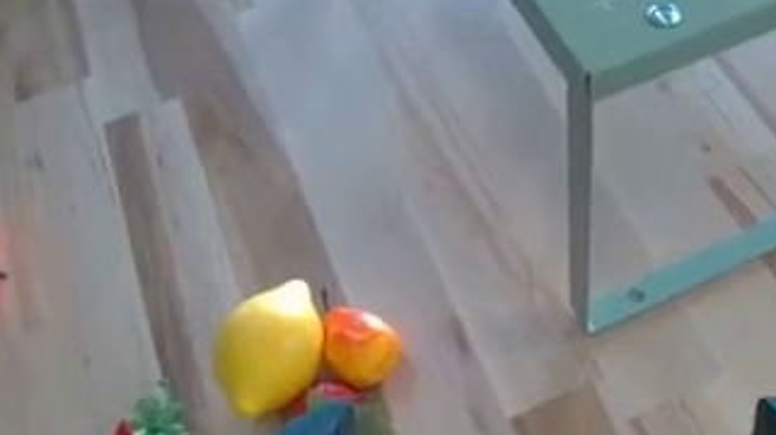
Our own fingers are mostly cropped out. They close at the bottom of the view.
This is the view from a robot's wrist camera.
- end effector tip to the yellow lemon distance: 22.5 cm.
